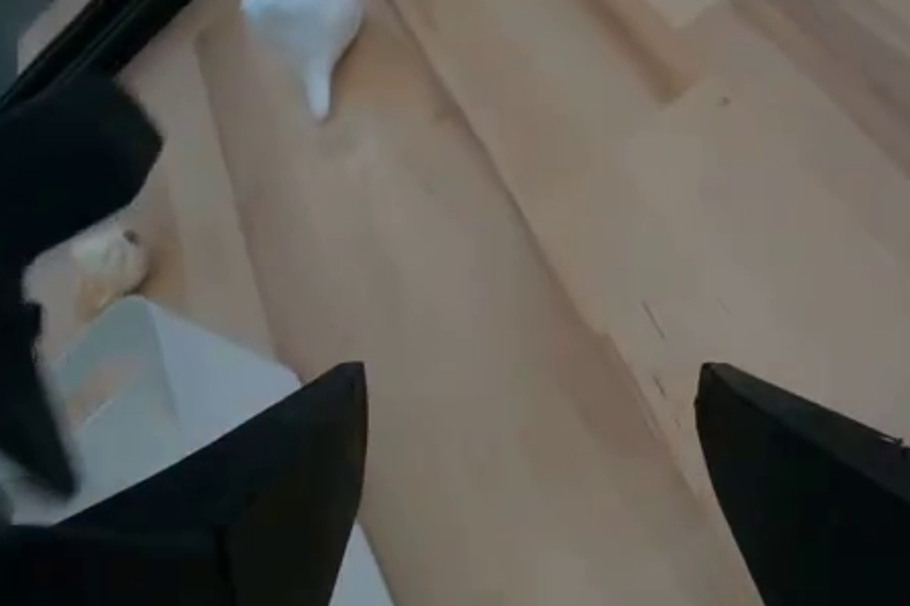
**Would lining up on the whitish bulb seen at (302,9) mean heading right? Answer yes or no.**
no

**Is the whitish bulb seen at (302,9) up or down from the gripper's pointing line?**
Move the gripper up.

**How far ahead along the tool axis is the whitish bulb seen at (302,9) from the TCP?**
Looks like 26.5 cm.

